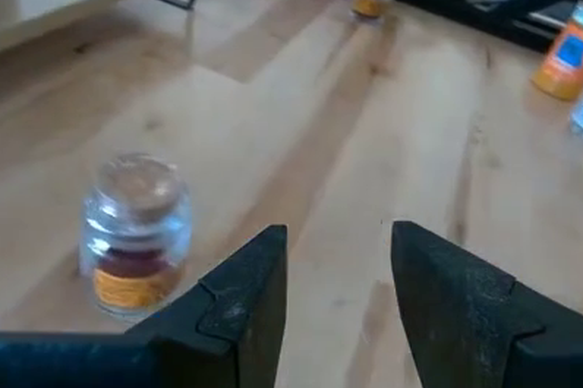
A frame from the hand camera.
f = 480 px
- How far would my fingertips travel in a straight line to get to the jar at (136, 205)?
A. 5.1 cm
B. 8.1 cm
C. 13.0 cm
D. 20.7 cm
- B
